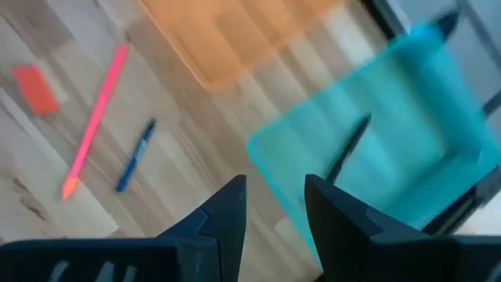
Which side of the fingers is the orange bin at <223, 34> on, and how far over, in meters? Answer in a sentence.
To be in line with the orange bin at <223, 34>, the fingertips should slide 0.049 meters to the left.
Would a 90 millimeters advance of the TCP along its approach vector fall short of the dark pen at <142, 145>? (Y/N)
Y.
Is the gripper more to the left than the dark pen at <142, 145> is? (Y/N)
N.
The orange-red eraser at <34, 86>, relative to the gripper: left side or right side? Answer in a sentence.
Relative to my fingers, the orange-red eraser at <34, 86> is on my left.
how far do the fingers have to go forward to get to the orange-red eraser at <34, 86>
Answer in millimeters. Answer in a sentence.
The approach-axis offset between the TCP and the orange-red eraser at <34, 86> is 173 millimeters.
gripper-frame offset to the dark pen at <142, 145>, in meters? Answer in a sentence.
In the gripper's frame, the offset from the fingertips to the dark pen at <142, 145> is 0.138 meters to the left, 0.048 meters down and 0.168 meters forward.
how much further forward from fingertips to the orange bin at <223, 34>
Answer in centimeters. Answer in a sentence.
Projected onto the approach axis, the distance from the fingertips to the orange bin at <223, 34> comes to 23.6 centimeters.
